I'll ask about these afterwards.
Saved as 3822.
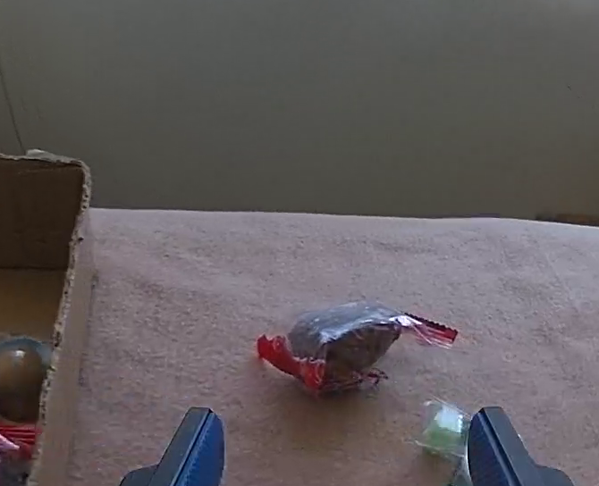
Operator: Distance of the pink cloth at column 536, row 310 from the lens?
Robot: It's about 0.307 meters away.
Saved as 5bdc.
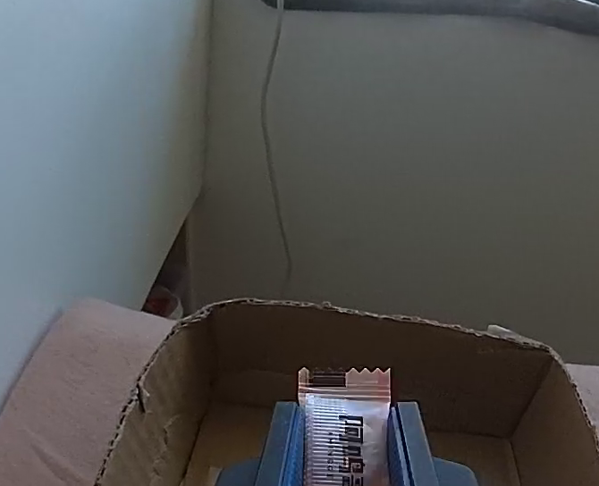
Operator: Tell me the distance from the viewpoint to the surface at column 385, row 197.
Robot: Estimated at 0.693 meters.
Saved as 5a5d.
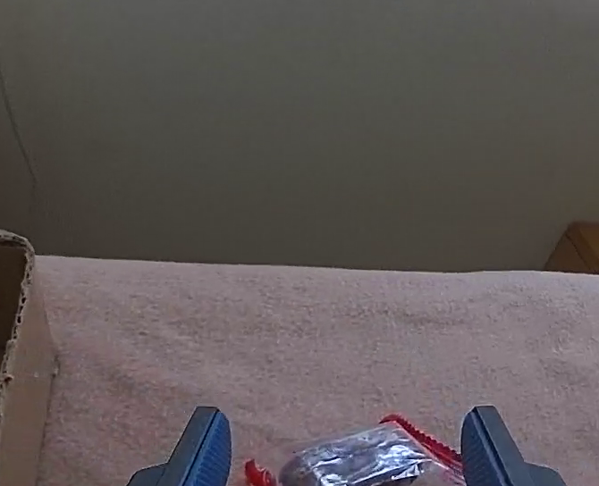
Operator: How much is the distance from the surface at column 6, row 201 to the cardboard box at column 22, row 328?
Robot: Close to 0.621 meters.
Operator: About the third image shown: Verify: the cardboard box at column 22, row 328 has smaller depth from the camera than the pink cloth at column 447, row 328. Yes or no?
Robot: Yes.
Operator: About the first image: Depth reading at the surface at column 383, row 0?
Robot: Estimated at 0.663 meters.
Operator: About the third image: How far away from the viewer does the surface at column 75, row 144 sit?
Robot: Depth: 0.641 meters.
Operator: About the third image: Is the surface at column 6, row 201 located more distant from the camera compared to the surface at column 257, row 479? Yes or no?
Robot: Yes.
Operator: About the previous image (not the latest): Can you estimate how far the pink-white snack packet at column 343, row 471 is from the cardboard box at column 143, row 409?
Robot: 0.102 meters or so.
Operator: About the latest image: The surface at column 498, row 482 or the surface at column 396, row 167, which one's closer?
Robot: It looks like the surface at column 498, row 482 is nearer.
